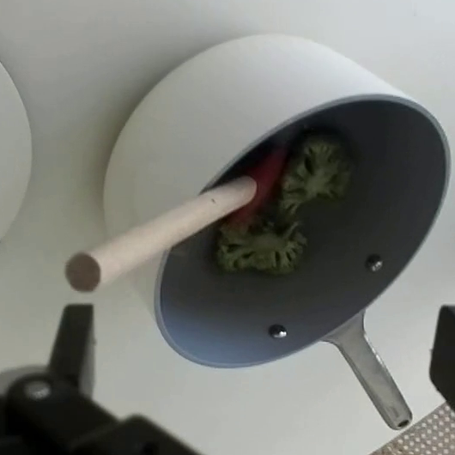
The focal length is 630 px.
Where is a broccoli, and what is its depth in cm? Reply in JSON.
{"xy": [320, 165], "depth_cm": 46.0}
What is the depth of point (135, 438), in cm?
9.4
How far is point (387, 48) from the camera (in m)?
0.47
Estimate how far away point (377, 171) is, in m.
0.45
